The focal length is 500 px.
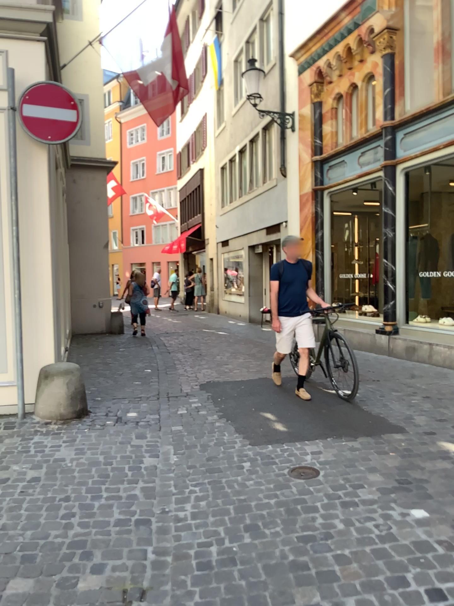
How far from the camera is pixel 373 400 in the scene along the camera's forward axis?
4.93 m

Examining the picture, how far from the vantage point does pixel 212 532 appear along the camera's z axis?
8.50 feet

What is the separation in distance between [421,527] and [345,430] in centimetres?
153

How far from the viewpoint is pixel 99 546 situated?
8.11 ft

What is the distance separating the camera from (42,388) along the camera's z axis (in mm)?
4500

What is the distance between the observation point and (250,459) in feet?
11.6

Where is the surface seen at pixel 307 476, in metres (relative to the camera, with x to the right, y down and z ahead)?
(0.51, 1.12, 3.21)

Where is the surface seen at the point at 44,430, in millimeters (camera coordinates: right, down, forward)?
(-1510, 1068, 4129)

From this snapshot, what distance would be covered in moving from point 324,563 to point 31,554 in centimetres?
139

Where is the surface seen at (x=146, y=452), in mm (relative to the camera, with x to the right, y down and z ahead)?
(-604, 1119, 3715)

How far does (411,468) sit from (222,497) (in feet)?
4.16

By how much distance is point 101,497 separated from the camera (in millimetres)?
2982

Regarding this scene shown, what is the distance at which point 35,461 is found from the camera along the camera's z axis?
11.4ft

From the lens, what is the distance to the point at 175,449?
12.3 feet

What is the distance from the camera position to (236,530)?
2.61 metres
